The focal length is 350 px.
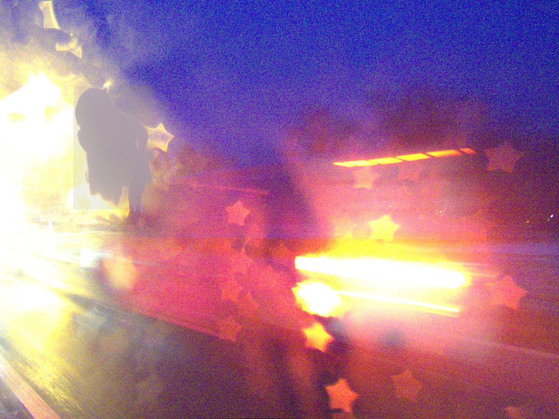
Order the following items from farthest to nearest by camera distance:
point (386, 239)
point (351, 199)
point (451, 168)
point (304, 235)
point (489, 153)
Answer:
point (304, 235) → point (351, 199) → point (386, 239) → point (451, 168) → point (489, 153)

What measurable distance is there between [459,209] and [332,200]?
0.84 metres

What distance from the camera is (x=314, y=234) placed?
8.86 ft

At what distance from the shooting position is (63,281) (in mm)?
9758

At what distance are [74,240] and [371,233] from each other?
28.7 meters

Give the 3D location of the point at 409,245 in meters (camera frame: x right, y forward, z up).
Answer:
(0.81, 2.23, -0.22)

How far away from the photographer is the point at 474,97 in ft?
6.35

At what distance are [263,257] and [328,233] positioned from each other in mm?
667

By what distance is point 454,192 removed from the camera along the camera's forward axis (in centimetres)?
214

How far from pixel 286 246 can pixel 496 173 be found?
1466 mm

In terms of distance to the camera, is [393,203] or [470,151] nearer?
[470,151]

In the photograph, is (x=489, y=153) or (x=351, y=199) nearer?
(x=489, y=153)

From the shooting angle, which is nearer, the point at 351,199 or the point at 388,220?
the point at 388,220

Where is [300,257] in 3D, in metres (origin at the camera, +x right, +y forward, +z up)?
(0.16, 2.74, -0.37)

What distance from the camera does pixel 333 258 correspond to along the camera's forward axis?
258 cm

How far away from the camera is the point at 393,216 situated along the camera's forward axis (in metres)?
2.34

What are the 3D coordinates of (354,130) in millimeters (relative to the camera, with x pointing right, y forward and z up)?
(530, 2504, 550)

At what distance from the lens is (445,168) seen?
2.22m

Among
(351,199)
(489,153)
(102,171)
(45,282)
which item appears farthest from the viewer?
(102,171)

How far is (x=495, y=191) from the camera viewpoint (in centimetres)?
196

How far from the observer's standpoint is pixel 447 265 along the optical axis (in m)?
2.11

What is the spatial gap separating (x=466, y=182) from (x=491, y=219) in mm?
261

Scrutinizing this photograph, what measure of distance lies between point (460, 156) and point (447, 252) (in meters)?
0.57
